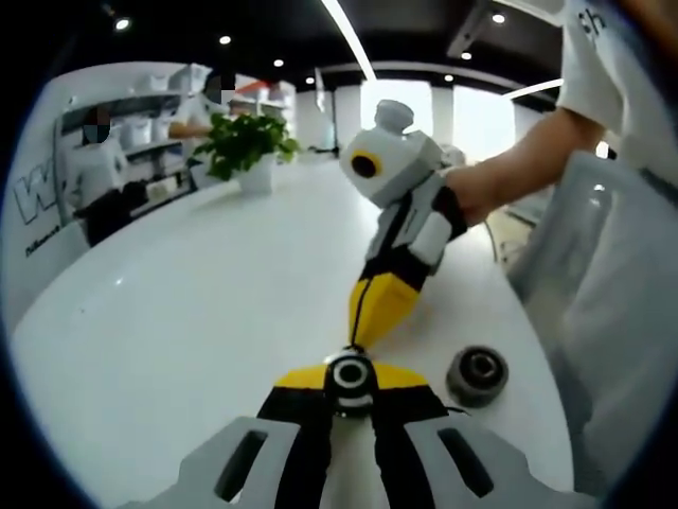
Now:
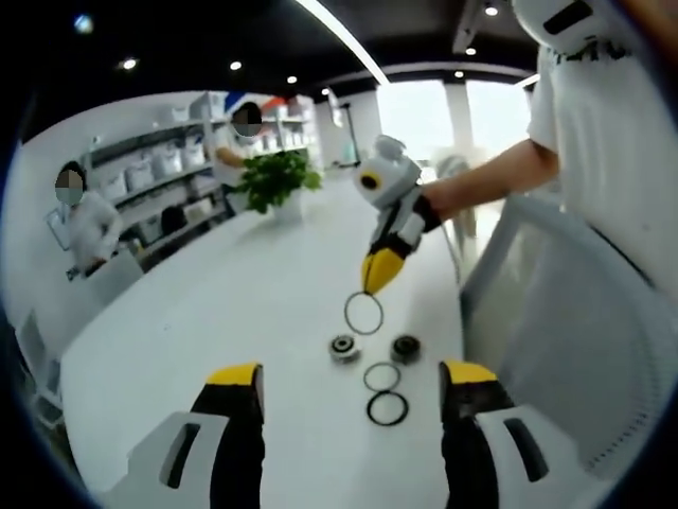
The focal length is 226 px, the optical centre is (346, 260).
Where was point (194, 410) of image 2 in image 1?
on the gripper
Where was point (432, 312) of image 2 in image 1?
[486, 309]
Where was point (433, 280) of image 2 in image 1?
[467, 264]
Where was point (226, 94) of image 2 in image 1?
[209, 70]
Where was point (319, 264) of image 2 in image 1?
[292, 235]
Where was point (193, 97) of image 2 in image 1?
[175, 68]
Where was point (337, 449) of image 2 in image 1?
out of view
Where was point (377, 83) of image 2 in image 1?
[364, 77]
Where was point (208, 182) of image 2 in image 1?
[176, 160]
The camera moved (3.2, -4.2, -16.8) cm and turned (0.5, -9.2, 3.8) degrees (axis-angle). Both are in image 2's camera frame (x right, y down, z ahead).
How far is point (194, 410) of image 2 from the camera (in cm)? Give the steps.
In image 1: it moves with the camera, so can't triangulate
Estimated depth ≈ 5.7 cm
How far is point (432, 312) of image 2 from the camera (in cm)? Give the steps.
In image 1: (486, 309)
Lens distortion: too large to triangulate
Estimated depth ≈ 33.0 cm
